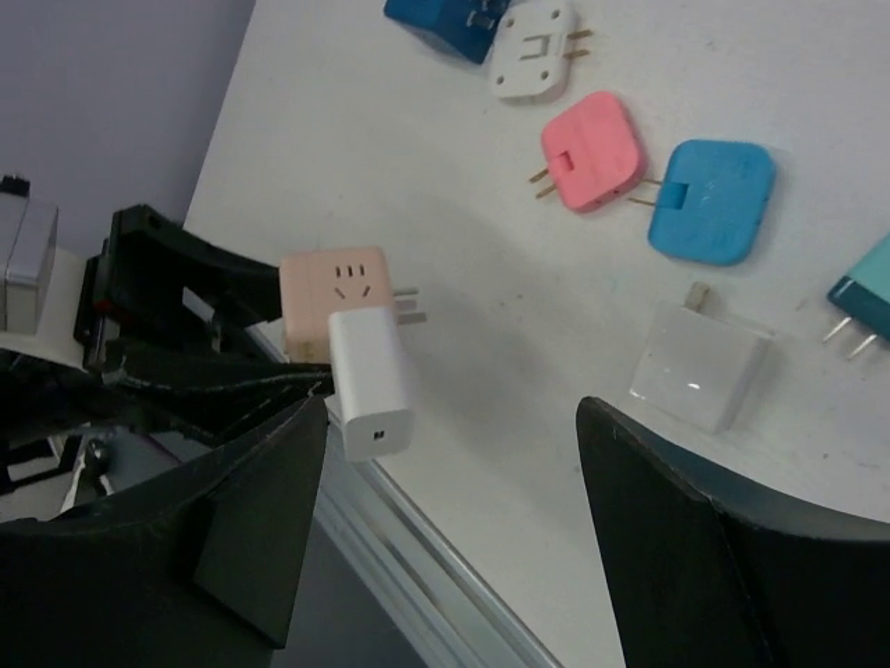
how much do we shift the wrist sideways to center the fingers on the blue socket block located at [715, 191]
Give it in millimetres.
Roughly 141 mm right for the blue socket block located at [715, 191].

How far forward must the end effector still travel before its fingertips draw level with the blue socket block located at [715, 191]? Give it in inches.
6.6 in along the approach axis.

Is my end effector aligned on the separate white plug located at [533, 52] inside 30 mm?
No

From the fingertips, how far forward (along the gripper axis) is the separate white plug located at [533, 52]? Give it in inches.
Roughly 11.9 in.

